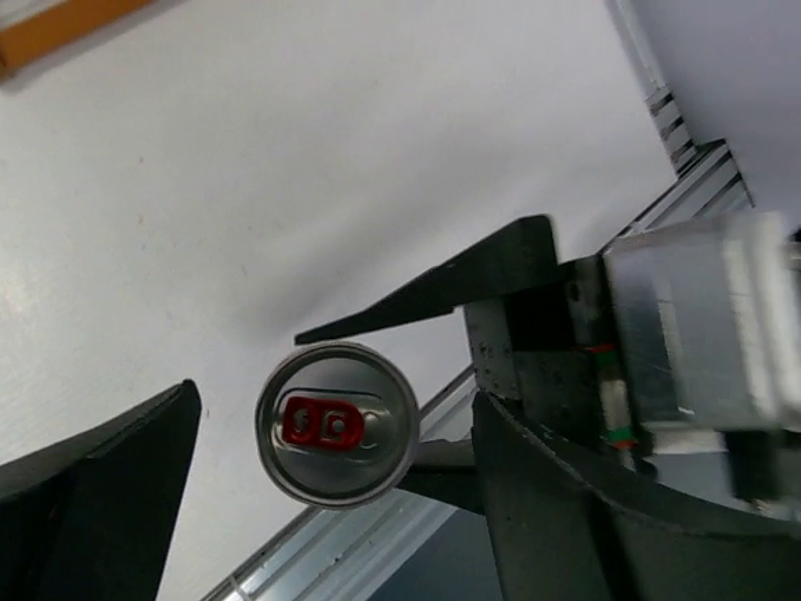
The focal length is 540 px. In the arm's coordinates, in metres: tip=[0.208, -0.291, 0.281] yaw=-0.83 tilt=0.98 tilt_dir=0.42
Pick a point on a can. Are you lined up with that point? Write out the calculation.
Can: at (338, 414)
Where the gripper would land if lowered straight down: (308, 394)
Error right in the image ≈ 0.009 m
Error up in the image ≈ -0.007 m
Image right, in the arm's axes = (cos(yaw), sin(yaw)) = (cos(-0.83), sin(-0.83)) = (0.675, -0.738)
Image up, in the arm's axes = (-sin(yaw), cos(yaw)) = (0.738, 0.675)
Move = error right * image right + error up * image up = 0.009 * (0.675, -0.738) + (-0.007) * (0.738, 0.675) = (0.001, -0.011) m
Target = tip + move = (0.208, -0.291) + (0.001, -0.011) = (0.209, -0.302) m
Length of the move = sqrt(0.001^2 + (-0.011)^2) = 0.011 m
Lined up (within 0.02 m)? 0.011 < 0.02, so yes
